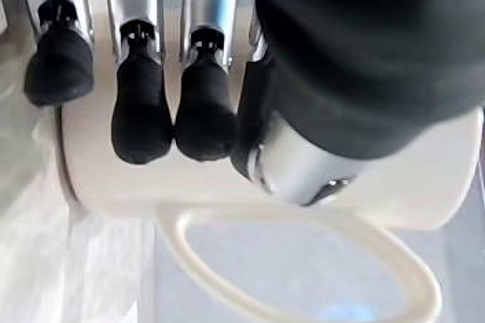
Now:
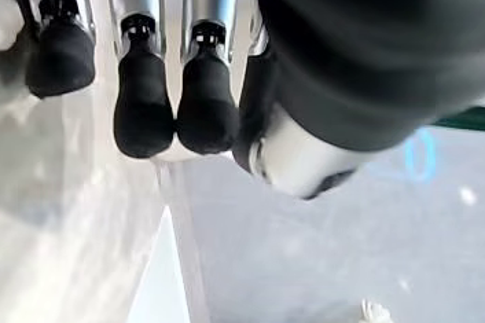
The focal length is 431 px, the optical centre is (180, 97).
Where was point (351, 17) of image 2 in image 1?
on the gripper
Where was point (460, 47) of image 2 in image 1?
on the gripper
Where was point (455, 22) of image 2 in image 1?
on the gripper
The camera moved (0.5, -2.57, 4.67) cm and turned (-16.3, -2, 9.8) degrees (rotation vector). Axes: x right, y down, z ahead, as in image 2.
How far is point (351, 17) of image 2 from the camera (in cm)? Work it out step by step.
Match in image 1: it moves with the camera, so can't triangulate
Depth by eye ≈ 6.5 cm
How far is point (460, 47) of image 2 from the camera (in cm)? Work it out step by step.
Match in image 1: it moves with the camera, so can't triangulate
Depth by eye ≈ 6.3 cm
